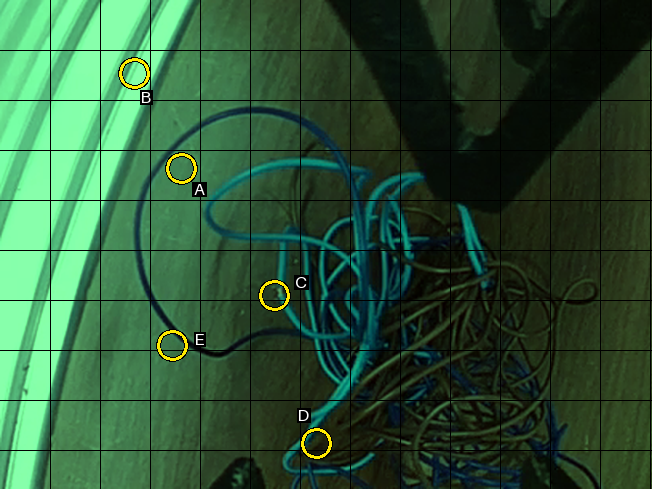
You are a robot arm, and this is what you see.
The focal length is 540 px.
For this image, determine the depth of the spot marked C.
Approximately 8.0in
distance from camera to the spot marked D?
Approximately 7.7in
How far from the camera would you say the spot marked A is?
Approximately 8.1in
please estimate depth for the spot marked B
Approximately 8.2in
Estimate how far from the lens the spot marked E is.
Approximately 7.8in
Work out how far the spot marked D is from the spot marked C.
Approximately 2.3in
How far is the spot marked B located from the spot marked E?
Approximately 4.3in
